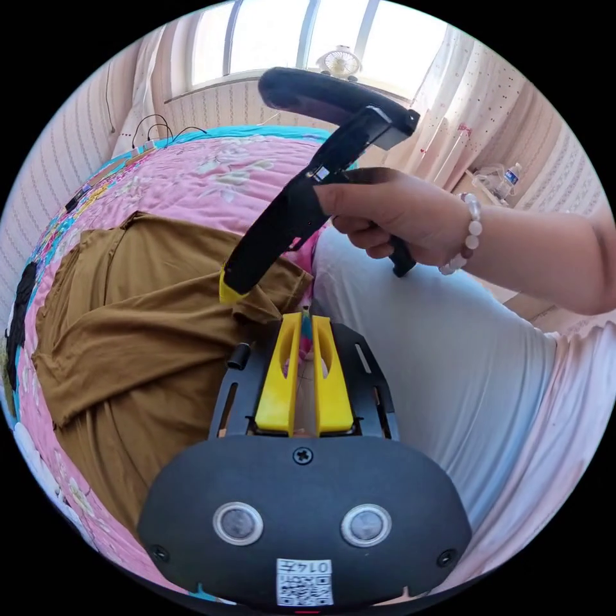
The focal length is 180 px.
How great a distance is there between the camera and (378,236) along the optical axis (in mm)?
128

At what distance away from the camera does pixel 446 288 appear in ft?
0.487

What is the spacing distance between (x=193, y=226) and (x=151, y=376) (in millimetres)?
203

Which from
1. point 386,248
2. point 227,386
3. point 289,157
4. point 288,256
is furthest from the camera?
point 289,157

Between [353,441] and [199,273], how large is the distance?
224 mm

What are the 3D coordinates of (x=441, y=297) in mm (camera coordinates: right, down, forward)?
(129, -17, 148)

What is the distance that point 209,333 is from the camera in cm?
17.3

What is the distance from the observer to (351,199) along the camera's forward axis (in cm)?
9.6

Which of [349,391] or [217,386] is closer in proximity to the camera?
[349,391]

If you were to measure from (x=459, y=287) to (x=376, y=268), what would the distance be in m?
0.095

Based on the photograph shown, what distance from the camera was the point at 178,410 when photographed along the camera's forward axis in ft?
0.446

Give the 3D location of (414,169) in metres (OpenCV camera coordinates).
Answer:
(0.685, -0.937, 0.825)

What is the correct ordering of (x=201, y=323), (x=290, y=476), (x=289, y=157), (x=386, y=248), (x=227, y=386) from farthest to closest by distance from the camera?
1. (x=289, y=157)
2. (x=201, y=323)
3. (x=386, y=248)
4. (x=227, y=386)
5. (x=290, y=476)

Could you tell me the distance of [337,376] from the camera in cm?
7.9

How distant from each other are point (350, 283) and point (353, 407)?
182mm

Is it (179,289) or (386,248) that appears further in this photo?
(179,289)

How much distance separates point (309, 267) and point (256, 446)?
0.898ft

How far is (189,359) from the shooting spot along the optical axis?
0.157m

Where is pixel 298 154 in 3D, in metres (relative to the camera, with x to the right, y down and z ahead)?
(-0.030, -0.424, 0.367)

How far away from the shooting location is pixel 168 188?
27.3cm

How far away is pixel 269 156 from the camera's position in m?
0.348

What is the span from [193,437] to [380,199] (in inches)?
10.07
